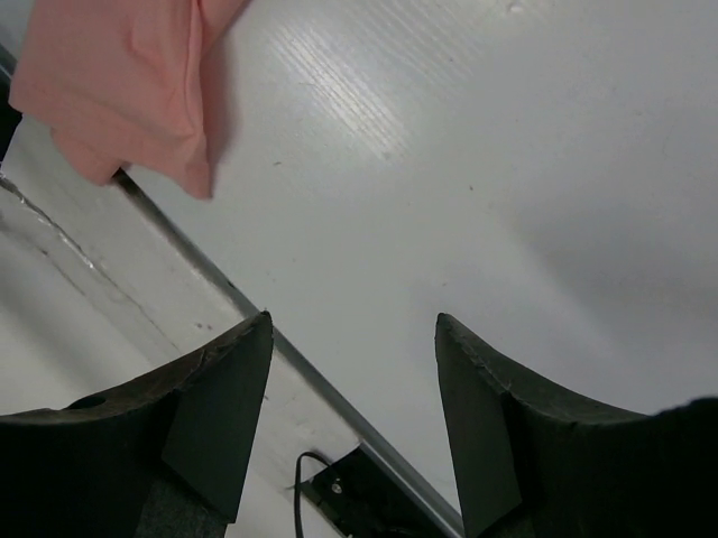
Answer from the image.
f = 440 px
The spot at column 560, row 141 vs the spot at column 182, row 400: is the first one nearer the camera?
no

Work out how far the spot at column 634, row 337 is from the camera's viewpoint.
27.1 centimeters

What's the distance between the spot at column 634, row 337 and the spot at column 182, row 400?
27.7 centimeters

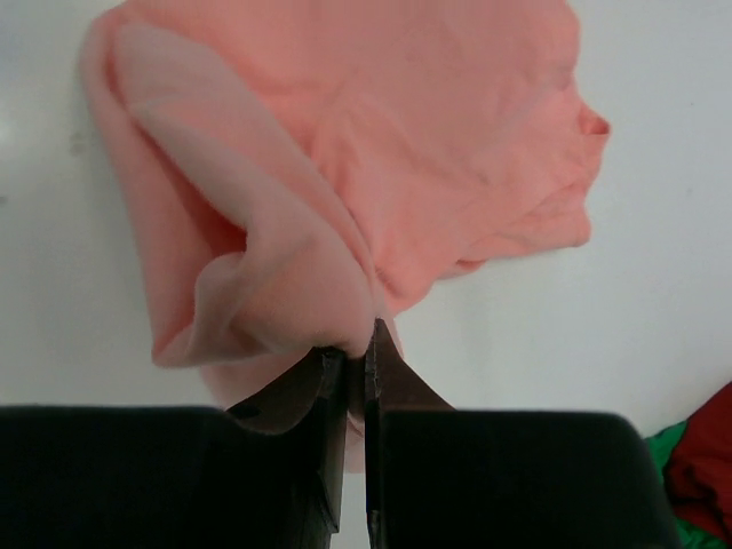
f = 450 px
The spot at column 331, row 460 vs the spot at column 702, row 129: is the first one nearer the camera?
yes

Work out how far the spot at column 509, row 528 is from the camera's viewpoint.
2.9 centimeters

What's the distance between the spot at column 671, row 259 and the spot at column 509, row 528?
51.7 centimeters

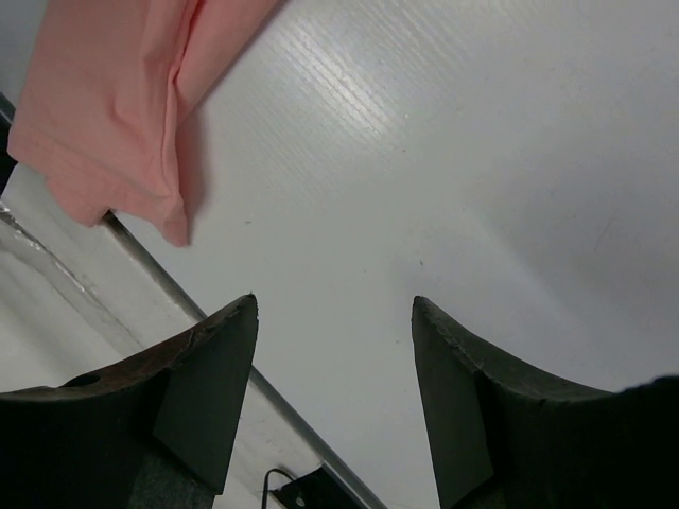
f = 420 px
The spot at column 283, row 263 vs the spot at column 163, row 382: is the first one nearer the camera?
no

Work out how far the spot at column 205, row 63 is from the camera's viewpoint.
27.3 centimeters

What's the distance between the spot at column 83, row 154 and the spot at column 477, row 291?
32.2 centimeters

